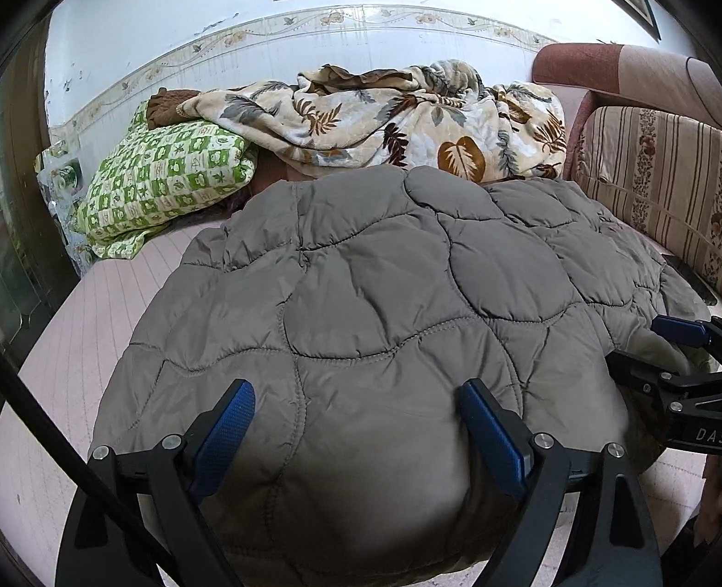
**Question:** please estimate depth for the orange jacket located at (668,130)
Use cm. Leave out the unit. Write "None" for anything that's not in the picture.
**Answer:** None

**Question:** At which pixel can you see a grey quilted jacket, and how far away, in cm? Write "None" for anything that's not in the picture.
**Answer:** (374,291), 14.3 centimetres

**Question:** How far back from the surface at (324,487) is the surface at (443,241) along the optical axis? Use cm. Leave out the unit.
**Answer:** 8.3

